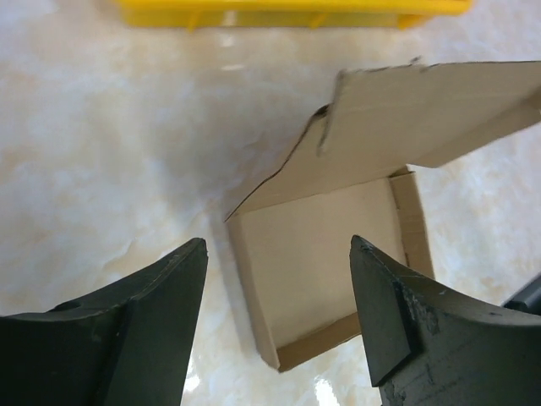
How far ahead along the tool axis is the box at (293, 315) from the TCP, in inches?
1.6 inches

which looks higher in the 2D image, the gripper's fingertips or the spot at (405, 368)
the gripper's fingertips

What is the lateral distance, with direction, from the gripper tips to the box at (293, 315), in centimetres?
right 1.7 centimetres

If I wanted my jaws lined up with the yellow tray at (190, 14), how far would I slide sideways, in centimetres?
left 6.7 centimetres

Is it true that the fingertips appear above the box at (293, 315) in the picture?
yes

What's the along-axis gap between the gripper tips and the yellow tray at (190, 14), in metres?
0.190 metres

